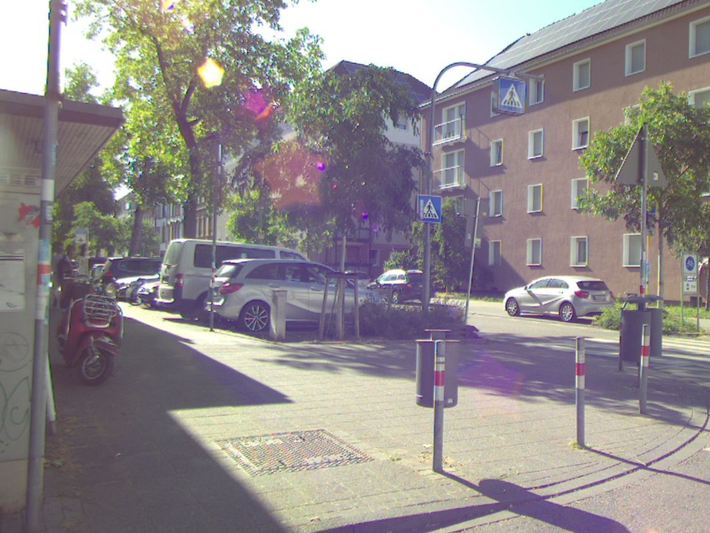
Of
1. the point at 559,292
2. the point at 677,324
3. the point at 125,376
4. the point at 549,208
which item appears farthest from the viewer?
the point at 549,208

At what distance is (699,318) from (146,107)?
67.5 feet

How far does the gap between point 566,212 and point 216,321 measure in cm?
2313

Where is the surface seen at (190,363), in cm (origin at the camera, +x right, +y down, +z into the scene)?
(-208, 118, 878)

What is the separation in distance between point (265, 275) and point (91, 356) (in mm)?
7420

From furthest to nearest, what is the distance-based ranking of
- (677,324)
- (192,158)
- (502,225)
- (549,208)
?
(502,225) > (549,208) > (192,158) > (677,324)

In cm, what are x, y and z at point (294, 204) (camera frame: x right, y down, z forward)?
(-124, -124, 1412)

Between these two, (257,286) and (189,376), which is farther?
(257,286)

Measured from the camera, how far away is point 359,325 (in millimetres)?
14189

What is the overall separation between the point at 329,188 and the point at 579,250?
75.2ft

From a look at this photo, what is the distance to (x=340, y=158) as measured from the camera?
13115 mm

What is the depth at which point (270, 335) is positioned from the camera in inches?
511

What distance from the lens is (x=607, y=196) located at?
1904 centimetres

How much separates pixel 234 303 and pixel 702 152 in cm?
1288

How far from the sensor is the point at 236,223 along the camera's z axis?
48.5 m

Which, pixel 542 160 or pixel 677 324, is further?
pixel 542 160

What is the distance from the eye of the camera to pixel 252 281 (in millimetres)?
14431

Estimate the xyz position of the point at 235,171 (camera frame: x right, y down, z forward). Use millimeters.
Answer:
(-2390, -1833, 13817)

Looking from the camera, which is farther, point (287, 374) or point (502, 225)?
point (502, 225)

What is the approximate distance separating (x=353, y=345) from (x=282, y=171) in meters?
4.56

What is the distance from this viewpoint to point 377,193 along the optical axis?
12.1 meters

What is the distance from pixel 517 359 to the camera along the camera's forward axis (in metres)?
10.1

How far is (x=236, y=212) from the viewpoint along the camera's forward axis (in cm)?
4878
